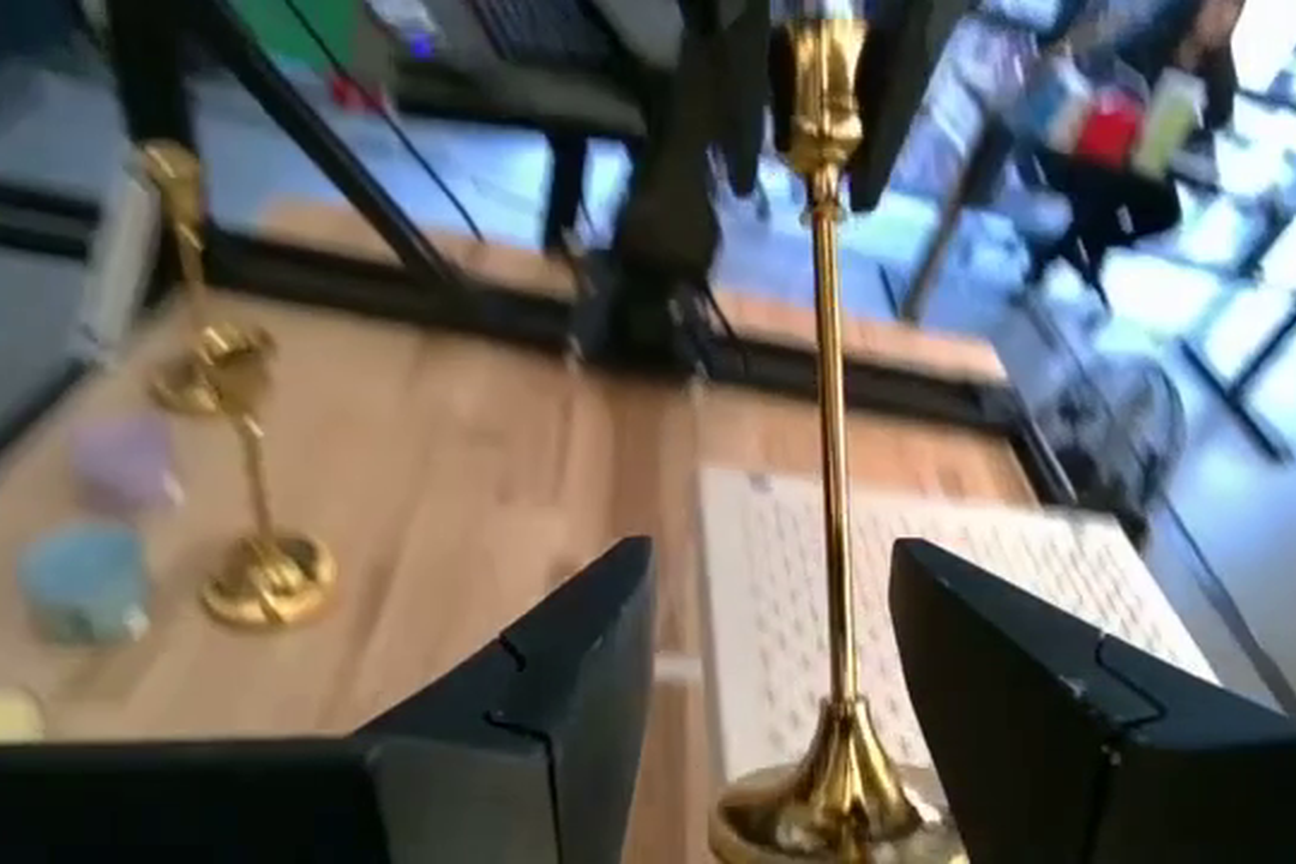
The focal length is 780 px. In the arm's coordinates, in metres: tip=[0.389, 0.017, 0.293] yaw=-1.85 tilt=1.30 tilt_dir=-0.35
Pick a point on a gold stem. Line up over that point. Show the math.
Gold stem: at (824, 181)
Where the gripper would land: below the picture
Offset right in the picture ≈ 0.013 m
Offset up in the picture ≈ 0.114 m
Picture right, in the arm's axes = (cos(yaw), sin(yaw)) = (cos(-1.85), sin(-1.85)) = (-0.276, -0.961)
Picture up, in the arm's axes = (-sin(yaw), cos(yaw)) = (0.961, -0.276)
Move = offset right × picture right + offset up × picture up = 0.013 × (-0.276, -0.961) + 0.114 × (0.961, -0.276) = (0.106, -0.044) m
New position = tip + move = (0.389, 0.017) + (0.106, -0.044) = (0.495, -0.027) m
Distance to move = √(0.106² + (-0.044)²) = 0.115 m
Already lined up (within 0.02 m)? 0.115 ≥ 0.02, so no
